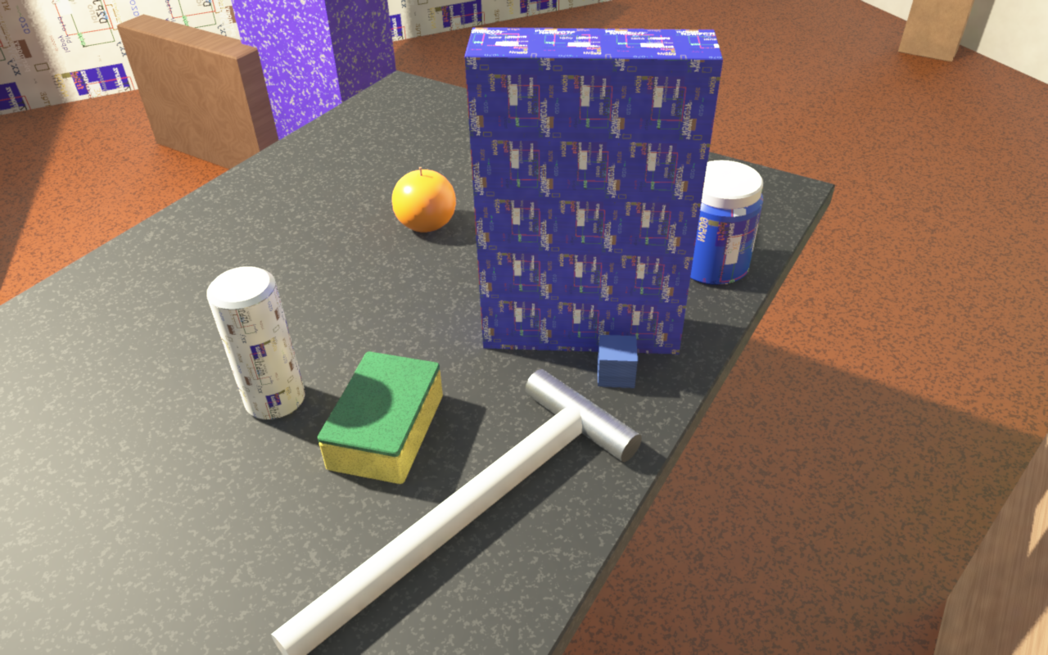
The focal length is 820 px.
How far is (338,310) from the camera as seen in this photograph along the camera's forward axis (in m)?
0.835

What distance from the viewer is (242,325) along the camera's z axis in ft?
2.118

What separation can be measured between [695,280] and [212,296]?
0.479 metres

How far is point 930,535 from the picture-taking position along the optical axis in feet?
4.633

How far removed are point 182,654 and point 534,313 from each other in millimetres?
391

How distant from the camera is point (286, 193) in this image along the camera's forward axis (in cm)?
100.6

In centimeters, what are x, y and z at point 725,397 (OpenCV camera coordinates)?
(41.0, 14.2, 166.5)

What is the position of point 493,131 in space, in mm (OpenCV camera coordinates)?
(-24, -152, 636)

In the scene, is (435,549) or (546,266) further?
(546,266)

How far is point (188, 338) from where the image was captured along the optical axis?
805 millimetres

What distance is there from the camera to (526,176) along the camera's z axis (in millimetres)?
661

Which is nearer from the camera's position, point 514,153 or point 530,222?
point 514,153

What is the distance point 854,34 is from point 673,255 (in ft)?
9.217

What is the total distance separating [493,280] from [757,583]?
872 millimetres

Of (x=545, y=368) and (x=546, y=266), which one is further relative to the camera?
(x=545, y=368)

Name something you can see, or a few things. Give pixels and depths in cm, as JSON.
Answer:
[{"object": "can", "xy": [257, 341], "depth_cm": 65.9}, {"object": "box", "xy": [588, 181], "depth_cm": 66.0}]

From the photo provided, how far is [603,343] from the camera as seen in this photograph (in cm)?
74.2

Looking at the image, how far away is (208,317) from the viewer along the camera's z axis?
0.830 meters
